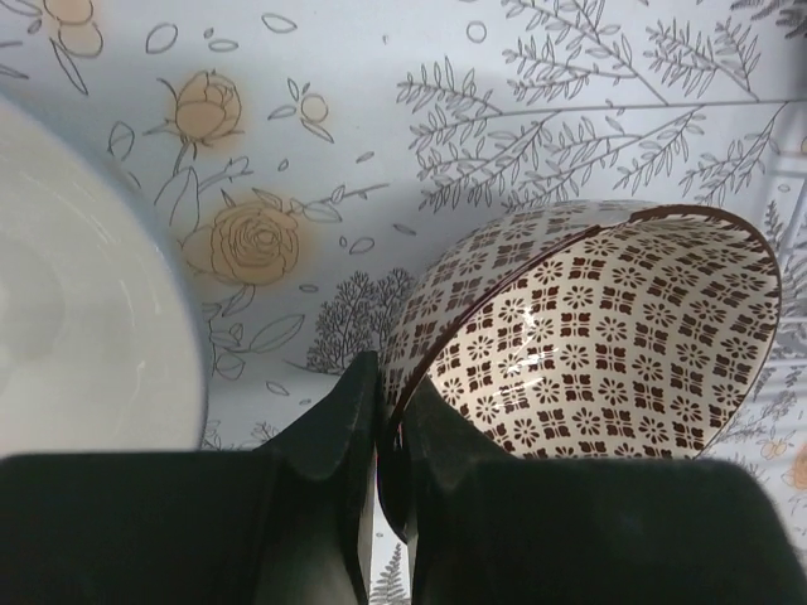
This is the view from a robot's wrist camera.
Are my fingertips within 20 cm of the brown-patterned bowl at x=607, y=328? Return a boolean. True
